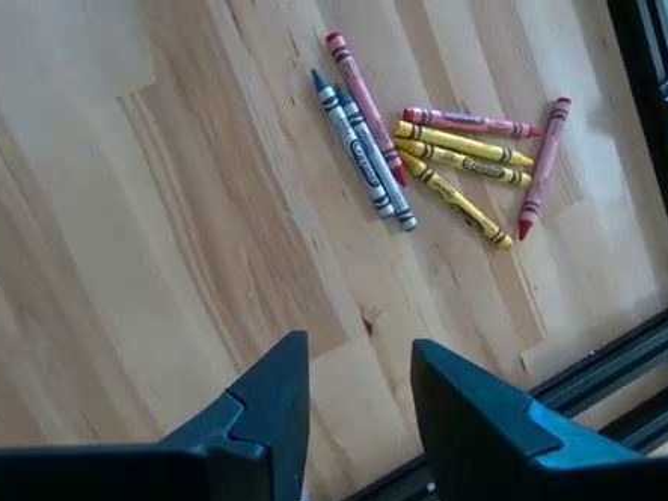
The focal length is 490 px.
With x growing to the right, is centre_x minus the red crayon at x=561, y=107's x less than zero? Return JSON. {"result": "yes"}
Would nudging the camera rightward bring the red crayon at x=561, y=107 closer to the middle of the view? Return JSON. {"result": "yes"}
